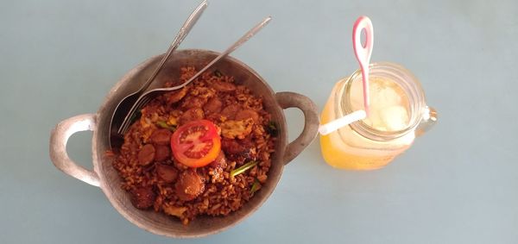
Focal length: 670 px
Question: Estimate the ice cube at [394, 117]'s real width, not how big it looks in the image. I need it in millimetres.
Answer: 28

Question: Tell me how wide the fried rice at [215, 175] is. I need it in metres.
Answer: 0.151

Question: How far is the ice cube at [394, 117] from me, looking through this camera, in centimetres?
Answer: 62.5

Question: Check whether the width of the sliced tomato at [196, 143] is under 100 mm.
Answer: Yes.

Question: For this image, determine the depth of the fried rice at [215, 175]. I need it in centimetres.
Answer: 61.6

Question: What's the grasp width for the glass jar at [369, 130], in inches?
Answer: 3.5

